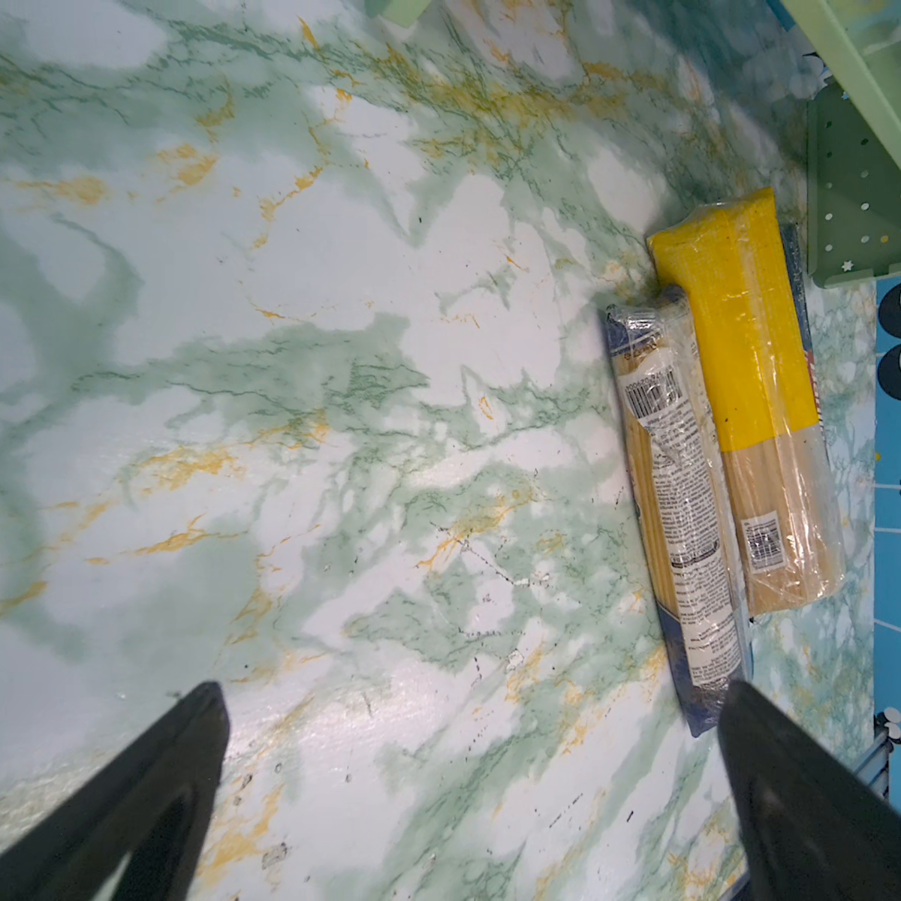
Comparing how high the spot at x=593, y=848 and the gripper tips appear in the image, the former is lower.
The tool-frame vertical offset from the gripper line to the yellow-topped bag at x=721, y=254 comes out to 3.0 cm up.
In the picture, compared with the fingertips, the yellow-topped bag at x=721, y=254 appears higher.
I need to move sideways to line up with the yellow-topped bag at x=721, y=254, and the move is 16.1 cm to the right.
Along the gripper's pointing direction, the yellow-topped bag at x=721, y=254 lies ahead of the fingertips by 26.4 cm.
